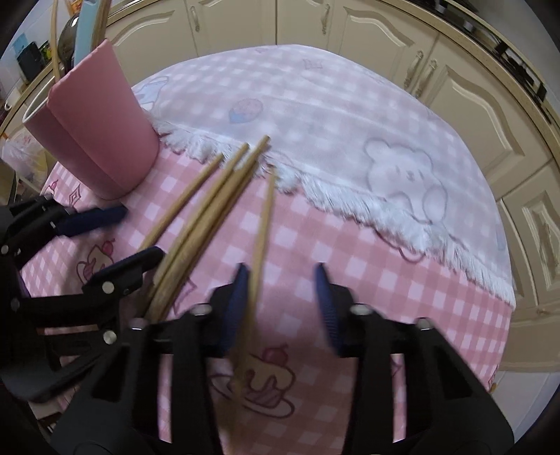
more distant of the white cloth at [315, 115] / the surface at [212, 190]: the white cloth at [315, 115]
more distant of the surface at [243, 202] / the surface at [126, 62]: the surface at [126, 62]
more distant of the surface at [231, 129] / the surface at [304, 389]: the surface at [231, 129]
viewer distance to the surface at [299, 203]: 14.2 cm
